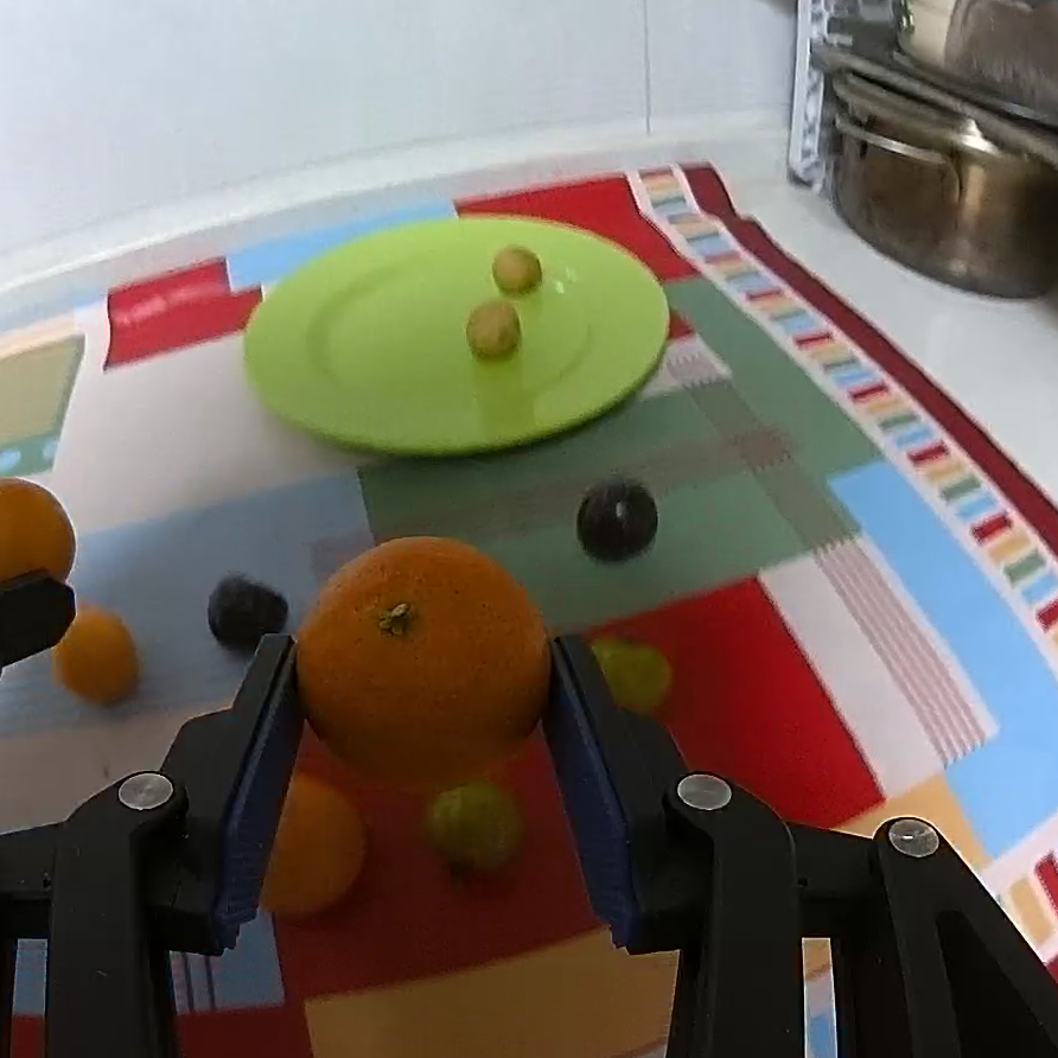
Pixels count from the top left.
Question: If a sensor reports each object's distance from the lens in meters, which reading would be higher, the yellow-green fruit seen at (473,826) or the larger orange seen at (421,644)?
A: the yellow-green fruit
B: the larger orange
Answer: A

Question: In image coordinates where y increases downward, which object has the smaller y value: the small orange seen at (316,858) or the larger orange seen at (421,644)?
A: the larger orange
B: the small orange
Answer: A

Question: Sorting objects by depth in ascending order, with depth measured from the camera, which comes last, the small orange seen at (316,858) or the larger orange seen at (421,644)?
A: the small orange
B: the larger orange
Answer: A

